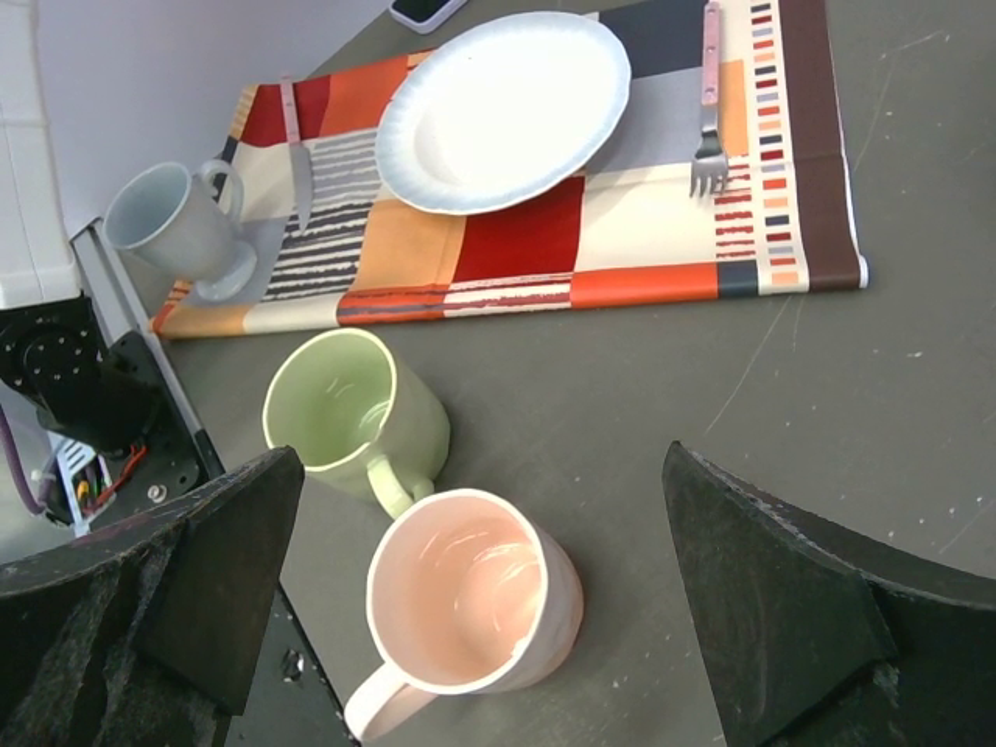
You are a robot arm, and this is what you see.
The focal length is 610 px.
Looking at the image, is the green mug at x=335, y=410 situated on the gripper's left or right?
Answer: left
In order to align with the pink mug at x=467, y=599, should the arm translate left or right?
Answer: left
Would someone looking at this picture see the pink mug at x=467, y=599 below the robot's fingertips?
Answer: yes
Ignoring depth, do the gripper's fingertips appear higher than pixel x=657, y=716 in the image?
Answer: yes
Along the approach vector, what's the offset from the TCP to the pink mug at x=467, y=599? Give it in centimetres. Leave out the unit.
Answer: 4.5
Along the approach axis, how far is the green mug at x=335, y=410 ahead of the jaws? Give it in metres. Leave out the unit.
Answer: 0.161
